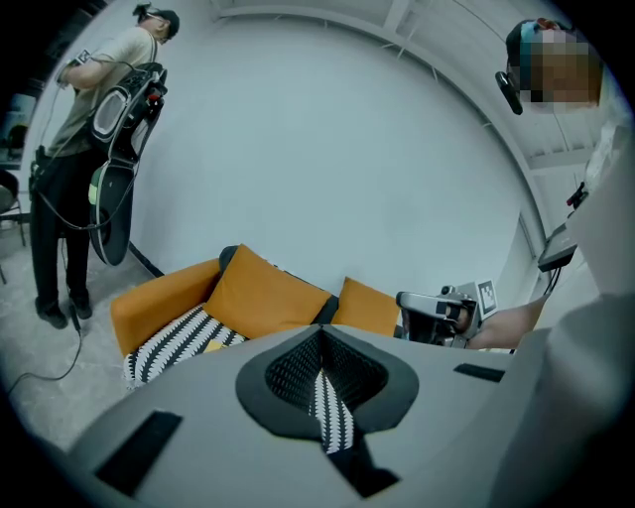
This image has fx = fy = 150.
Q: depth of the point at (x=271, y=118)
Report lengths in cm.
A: about 63 cm
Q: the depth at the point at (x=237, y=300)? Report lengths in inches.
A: about 24 in
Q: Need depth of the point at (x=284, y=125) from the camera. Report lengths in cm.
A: about 65 cm
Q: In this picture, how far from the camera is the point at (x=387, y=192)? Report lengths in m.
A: about 0.76 m
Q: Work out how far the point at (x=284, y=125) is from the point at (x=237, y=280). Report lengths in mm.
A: about 833 mm
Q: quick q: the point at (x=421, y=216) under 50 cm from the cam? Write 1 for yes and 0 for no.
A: 0
